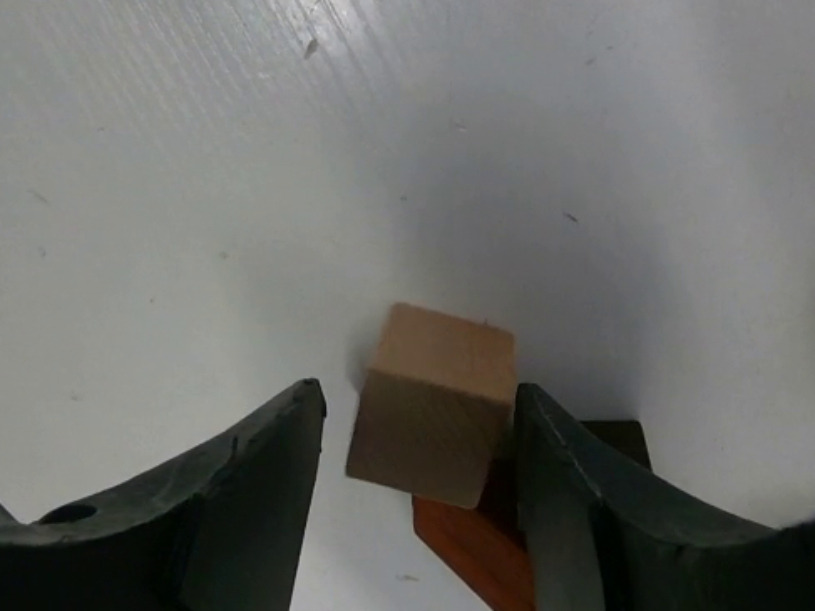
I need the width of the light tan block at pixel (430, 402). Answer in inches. 1.2
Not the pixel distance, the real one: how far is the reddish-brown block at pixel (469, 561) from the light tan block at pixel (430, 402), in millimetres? 51
